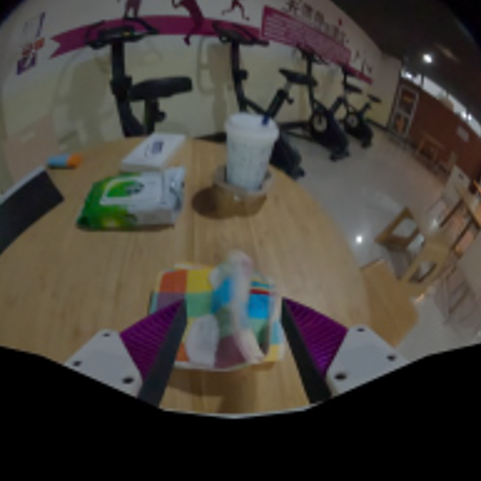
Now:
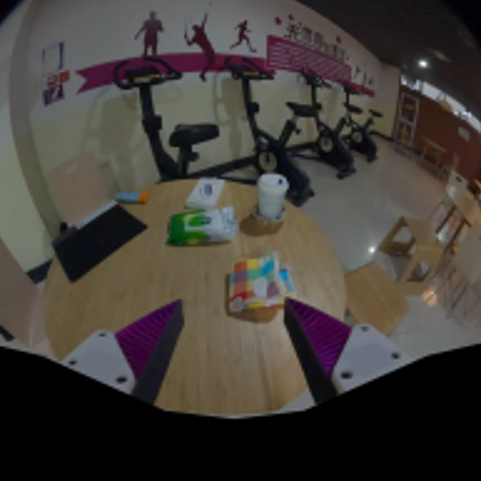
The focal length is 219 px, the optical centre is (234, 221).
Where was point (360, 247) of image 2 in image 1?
[352, 237]
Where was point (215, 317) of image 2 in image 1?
hidden
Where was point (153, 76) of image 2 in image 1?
[126, 32]
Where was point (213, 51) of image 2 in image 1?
[201, 15]
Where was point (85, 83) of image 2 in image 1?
[59, 48]
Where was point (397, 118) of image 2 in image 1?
[394, 109]
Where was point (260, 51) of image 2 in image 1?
[254, 20]
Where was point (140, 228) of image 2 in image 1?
[56, 200]
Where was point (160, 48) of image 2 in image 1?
[143, 10]
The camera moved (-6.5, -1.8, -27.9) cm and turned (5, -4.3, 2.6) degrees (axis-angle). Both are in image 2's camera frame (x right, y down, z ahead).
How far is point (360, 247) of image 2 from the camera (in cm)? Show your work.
Same point in image 1: (352, 237)
Lens distortion: too large to triangulate
Depth by eye ≈ 175.0 cm
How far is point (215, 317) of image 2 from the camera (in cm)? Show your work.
Same point in image 1: hidden, so can't triangulate
Depth by eye ≈ 44.9 cm
